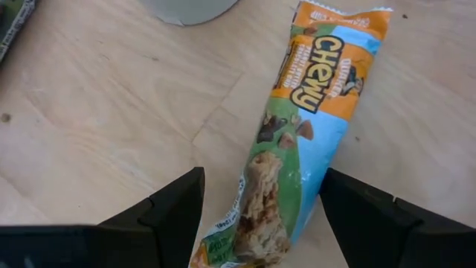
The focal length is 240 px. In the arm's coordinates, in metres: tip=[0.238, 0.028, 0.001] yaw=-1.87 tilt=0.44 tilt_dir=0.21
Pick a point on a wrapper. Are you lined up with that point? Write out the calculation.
Wrapper: pixel (338, 37)
Where the gripper would land: (262, 176)
Gap right in the image ~ 0.032 m
Gap up in the image ~ 0.059 m
Image right, in the arm's axes = (cos(yaw), sin(yaw)) = (cos(-1.87), sin(-1.87)) = (-0.295, -0.956)
Image up, in the arm's axes = (-sin(yaw), cos(yaw)) = (0.956, -0.295)
Move = gap right * image right + gap up * image up = 0.032 * (-0.295, -0.956) + 0.059 * (0.956, -0.295) = (0.047, -0.048) m
Target = tip + move = (0.238, 0.028) + (0.047, -0.048) = (0.285, -0.020) m
Length of the move = sqrt(0.047**2 + (-0.048)**2) = 0.067 m
Lined up (within 0.02 m)? 0.067 >= 0.02, so no
